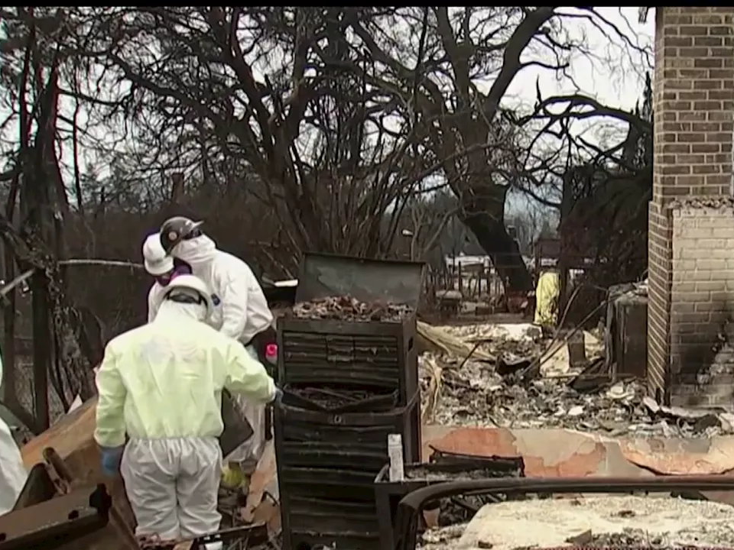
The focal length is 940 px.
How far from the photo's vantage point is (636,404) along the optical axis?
24.9 feet

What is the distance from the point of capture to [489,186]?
43.2 ft

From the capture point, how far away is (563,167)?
14.3m

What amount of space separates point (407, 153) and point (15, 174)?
14.9 feet

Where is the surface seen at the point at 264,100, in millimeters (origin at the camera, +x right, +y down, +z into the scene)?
(-1305, -2221, 11989)

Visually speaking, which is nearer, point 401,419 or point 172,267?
point 401,419

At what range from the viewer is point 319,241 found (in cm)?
1093

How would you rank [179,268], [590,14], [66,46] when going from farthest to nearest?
[590,14]
[66,46]
[179,268]

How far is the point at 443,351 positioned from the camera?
9906 mm

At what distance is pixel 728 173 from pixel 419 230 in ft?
18.3

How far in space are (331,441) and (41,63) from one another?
771 cm

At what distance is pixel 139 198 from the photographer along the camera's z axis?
12.4 metres

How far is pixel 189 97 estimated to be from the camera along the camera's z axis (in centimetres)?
1184

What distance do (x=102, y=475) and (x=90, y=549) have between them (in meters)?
2.76

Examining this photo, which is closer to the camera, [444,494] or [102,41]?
[444,494]

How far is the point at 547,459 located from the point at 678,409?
1.43 m

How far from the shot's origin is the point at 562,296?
12.8 metres

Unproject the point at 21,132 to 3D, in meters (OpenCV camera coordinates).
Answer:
(-3.97, -1.64, 10.97)

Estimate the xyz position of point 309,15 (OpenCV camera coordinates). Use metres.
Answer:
(-0.73, -3.29, 11.94)

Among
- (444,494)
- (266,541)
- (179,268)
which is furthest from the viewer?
(179,268)

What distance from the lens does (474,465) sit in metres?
4.60

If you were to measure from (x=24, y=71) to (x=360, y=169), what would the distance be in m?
4.02

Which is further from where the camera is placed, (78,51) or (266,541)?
(78,51)
